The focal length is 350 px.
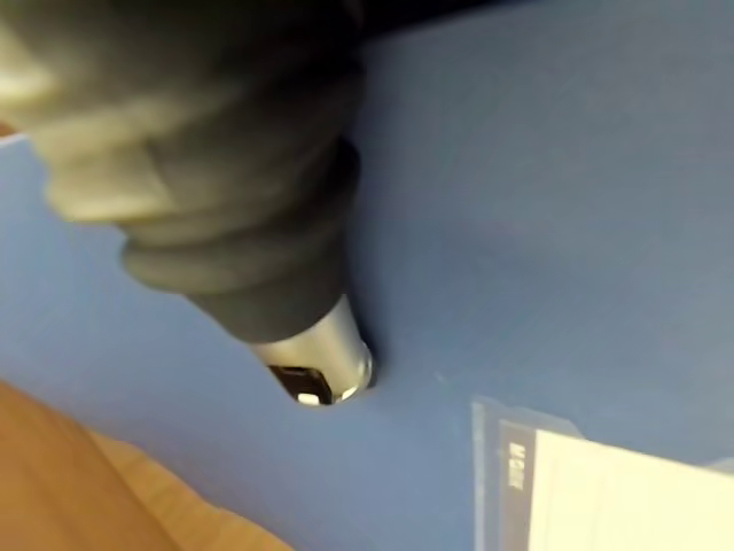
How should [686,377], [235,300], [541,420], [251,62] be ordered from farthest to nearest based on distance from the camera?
[541,420], [686,377], [235,300], [251,62]

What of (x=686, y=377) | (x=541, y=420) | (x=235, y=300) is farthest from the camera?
(x=541, y=420)

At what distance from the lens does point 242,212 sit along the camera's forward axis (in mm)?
73

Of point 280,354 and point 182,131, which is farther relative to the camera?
point 280,354

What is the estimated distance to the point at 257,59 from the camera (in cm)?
6.1

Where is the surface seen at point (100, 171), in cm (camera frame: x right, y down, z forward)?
(-5.2, -2.4, 7.0)

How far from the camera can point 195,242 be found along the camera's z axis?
0.082 m

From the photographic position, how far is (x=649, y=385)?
13.3 centimetres

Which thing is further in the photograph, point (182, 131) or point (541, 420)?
point (541, 420)

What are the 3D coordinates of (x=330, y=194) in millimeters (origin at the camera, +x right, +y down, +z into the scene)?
(-6, -23, 84)

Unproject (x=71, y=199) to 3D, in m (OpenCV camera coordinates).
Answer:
(-0.064, -0.020, 0.078)

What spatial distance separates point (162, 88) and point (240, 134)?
1.3 centimetres

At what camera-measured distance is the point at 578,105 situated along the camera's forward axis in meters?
0.098

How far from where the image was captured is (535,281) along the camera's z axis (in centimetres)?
12.8

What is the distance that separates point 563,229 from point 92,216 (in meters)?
0.135

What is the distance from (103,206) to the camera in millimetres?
76

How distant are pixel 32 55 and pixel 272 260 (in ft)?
0.174

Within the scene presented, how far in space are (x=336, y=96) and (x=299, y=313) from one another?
0.057 m

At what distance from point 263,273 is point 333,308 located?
0.098ft

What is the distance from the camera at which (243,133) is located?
6.4cm

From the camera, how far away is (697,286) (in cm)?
11.2

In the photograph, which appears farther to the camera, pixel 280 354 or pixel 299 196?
pixel 280 354
